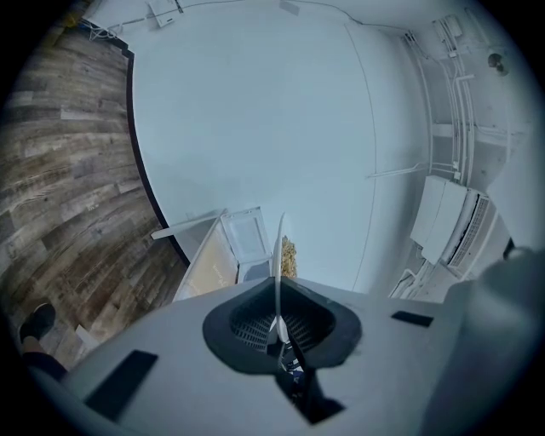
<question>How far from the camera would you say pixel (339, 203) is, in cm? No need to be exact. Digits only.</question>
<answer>111</answer>
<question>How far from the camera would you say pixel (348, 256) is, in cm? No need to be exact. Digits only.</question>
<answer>144</answer>
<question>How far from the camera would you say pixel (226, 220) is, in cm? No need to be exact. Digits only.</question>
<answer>71</answer>
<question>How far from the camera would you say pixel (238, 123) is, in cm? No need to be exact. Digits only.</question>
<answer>76</answer>
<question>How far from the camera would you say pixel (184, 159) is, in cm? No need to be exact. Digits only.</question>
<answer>81</answer>
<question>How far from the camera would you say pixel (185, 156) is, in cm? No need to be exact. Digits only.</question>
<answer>80</answer>
